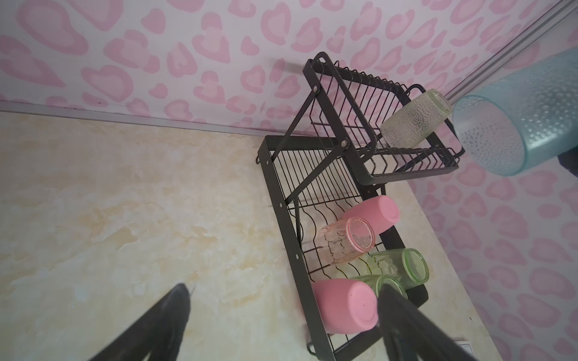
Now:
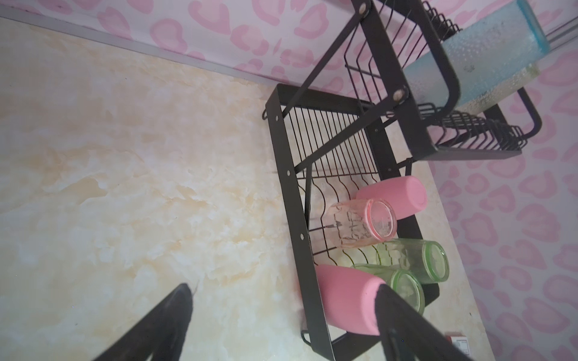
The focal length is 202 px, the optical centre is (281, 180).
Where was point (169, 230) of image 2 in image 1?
[187, 263]
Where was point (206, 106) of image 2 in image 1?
[210, 160]
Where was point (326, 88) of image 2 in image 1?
[307, 130]
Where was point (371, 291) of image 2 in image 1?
[356, 293]
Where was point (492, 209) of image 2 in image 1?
[469, 215]
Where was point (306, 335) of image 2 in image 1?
[311, 346]
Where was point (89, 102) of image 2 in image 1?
[122, 169]
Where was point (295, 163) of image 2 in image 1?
[286, 196]
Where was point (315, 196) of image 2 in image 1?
[307, 222]
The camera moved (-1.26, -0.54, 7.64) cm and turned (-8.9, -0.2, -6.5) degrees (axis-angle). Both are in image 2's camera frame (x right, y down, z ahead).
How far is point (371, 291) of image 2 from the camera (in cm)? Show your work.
Same point in image 1: (356, 293)
Lens distortion: small, but non-square pixels can throw off triangulation
Depth by eye ≈ 24.2 cm
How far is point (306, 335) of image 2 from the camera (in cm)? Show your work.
Same point in image 1: (311, 346)
Lens distortion: small, but non-square pixels can throw off triangulation
Depth by eye ≈ 32.0 cm
